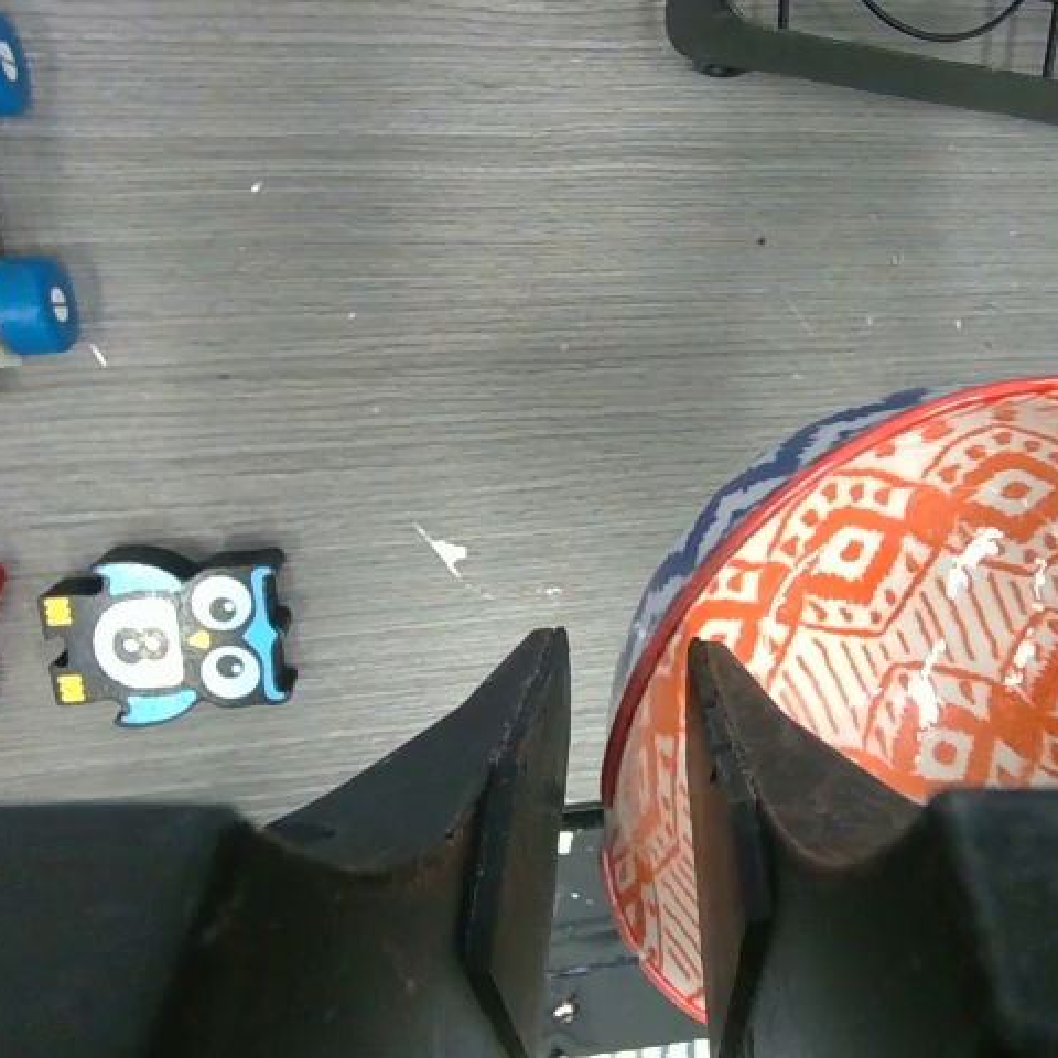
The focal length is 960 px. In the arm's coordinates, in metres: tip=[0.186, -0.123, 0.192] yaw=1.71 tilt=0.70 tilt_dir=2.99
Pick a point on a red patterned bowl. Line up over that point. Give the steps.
Red patterned bowl: at (902, 605)
Going straight down, the gripper lands at: (623, 649)
Error right in the picture ~ 0.058 m
Error up in the picture ~ -0.002 m
Picture right, in the arm's axes = (cos(yaw), sin(yaw)) = (cos(1.71), sin(1.71)) = (-0.139, 0.990)
Picture up, in the arm's axes = (-sin(yaw), cos(yaw)) = (-0.990, -0.139)
Move = error right * picture right + error up * picture up = 0.058 * (-0.139, 0.990) + (-0.002) * (-0.990, -0.139) = (-0.006, 0.058) m
Goal = tip + move = (0.186, -0.123) + (-0.006, 0.058) = (0.180, -0.065) m
Length of the move = sqrt((-0.006)**2 + 0.058**2) = 0.058 m
Lined up before the move (within 0.02 m)? 0.058 >= 0.02, so no
